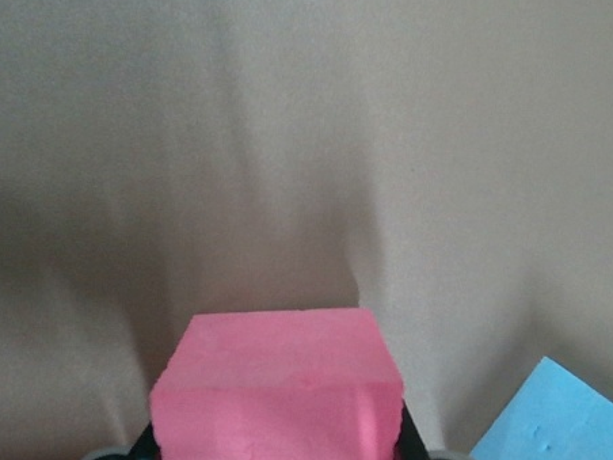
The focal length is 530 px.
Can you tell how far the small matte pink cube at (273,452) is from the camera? about 0.123 m
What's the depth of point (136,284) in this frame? about 0.171 m
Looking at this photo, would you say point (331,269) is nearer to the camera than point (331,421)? no
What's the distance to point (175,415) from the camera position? about 0.121 m
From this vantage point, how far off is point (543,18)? about 0.176 m
